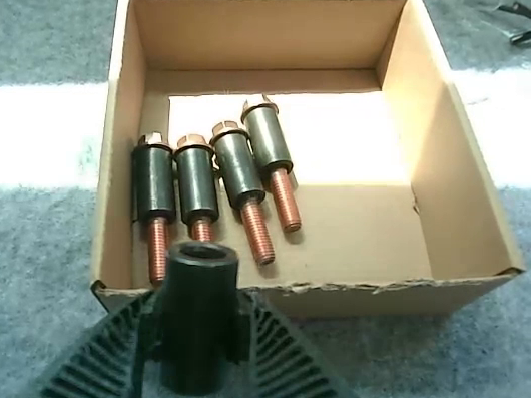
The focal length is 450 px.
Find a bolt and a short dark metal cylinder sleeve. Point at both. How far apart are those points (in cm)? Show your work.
Bolt: pixel (260, 112), depth: about 23.2 cm
Short dark metal cylinder sleeve: pixel (228, 140), depth: about 22.4 cm
Offset across the image: about 2.3 cm
Depth offset = 23.2 - 22.4 = 0.8 cm
Total distance = sqrt(offset across the image^2 + depth offset^2) = sqrt(2.3^2 + 0.8^2) = 2.4 cm
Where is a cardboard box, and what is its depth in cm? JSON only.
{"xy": [405, 233], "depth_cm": 22.0}
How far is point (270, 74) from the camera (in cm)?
26.9
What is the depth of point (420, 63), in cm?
22.4
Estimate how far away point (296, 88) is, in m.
0.27
